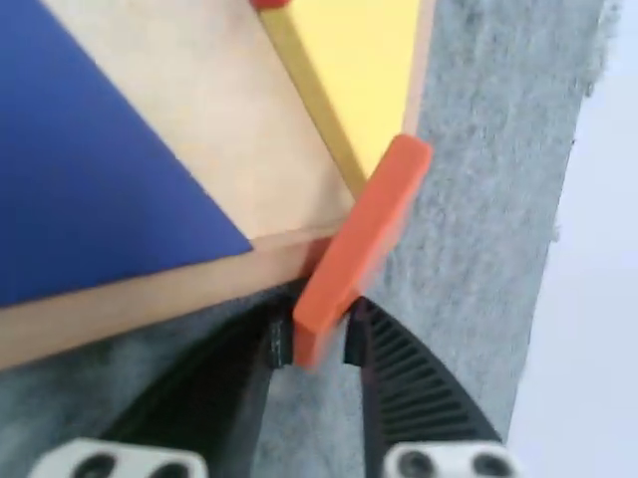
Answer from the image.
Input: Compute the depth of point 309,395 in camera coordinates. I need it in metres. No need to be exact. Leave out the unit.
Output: 0.14
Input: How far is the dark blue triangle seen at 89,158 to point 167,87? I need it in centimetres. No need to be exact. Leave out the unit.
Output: 2
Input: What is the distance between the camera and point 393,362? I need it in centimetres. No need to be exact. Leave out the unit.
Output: 10
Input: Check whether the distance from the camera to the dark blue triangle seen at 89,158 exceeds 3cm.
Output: Yes
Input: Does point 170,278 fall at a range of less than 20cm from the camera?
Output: Yes
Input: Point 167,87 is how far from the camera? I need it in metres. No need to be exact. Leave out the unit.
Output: 0.08
